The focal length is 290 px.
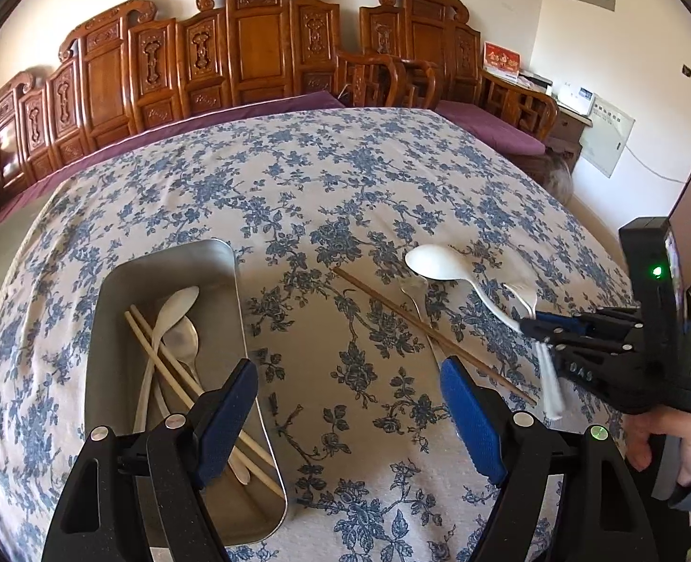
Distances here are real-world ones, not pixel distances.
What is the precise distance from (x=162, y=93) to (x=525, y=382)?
141.0cm

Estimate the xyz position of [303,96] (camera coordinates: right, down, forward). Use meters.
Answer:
(-0.177, -0.764, 1.026)

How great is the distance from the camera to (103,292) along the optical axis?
0.173m

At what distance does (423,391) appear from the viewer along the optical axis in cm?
19.7

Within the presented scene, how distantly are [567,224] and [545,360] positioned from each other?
287 mm

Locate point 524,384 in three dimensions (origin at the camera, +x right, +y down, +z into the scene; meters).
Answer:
(0.149, 0.086, 0.199)

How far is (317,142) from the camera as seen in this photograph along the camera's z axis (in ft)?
1.522

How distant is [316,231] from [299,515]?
0.846 ft

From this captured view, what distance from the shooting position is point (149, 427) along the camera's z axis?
6.23 inches

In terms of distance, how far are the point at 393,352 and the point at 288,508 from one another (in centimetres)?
13.8

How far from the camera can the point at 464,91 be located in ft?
4.036

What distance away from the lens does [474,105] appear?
1230 millimetres

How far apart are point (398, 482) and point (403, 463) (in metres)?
0.014

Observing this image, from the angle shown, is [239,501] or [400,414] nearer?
[239,501]

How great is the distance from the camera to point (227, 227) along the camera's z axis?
30.3 cm

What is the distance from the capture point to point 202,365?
19.7cm

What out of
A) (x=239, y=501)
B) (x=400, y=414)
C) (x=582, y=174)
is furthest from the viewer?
(x=582, y=174)

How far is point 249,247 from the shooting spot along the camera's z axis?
11.18 inches

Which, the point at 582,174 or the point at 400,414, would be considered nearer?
the point at 400,414

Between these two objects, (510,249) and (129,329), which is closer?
(129,329)

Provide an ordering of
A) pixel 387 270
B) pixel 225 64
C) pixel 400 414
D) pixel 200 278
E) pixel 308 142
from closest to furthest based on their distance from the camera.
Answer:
pixel 400 414 < pixel 200 278 < pixel 387 270 < pixel 308 142 < pixel 225 64

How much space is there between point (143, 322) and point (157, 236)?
0.444 ft

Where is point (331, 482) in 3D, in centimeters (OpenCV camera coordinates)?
(-0.9, 12.7, 15.2)
